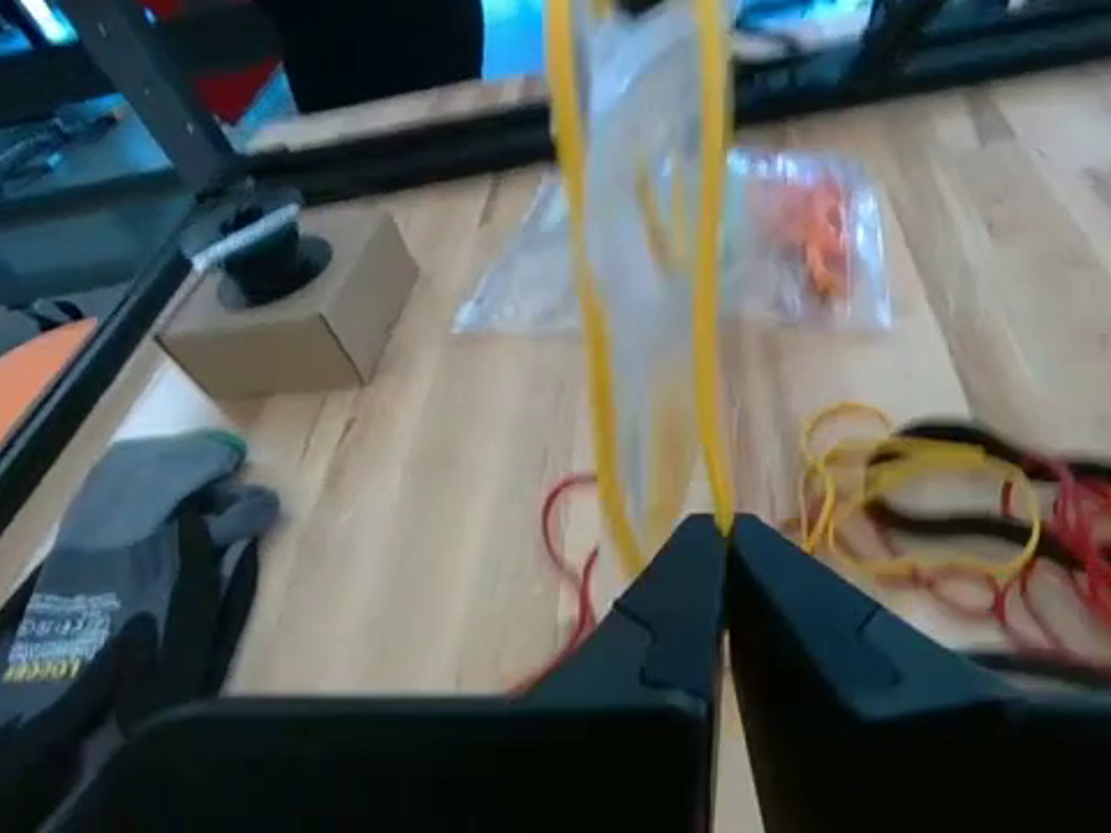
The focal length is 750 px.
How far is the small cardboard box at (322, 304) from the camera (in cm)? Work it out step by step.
Real size ≈ 14.1 cm
Edge pixels: (197, 382), (408, 252)
Apparent size = √((408 - 197)² + (382 - 252)²) = 248 px
Distance from the camera = focal length × real size / apparent size = 750 × 14.1 / 248 = 42.6 cm
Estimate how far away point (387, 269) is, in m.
0.450
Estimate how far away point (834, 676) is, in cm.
6.2
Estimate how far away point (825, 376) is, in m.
0.355
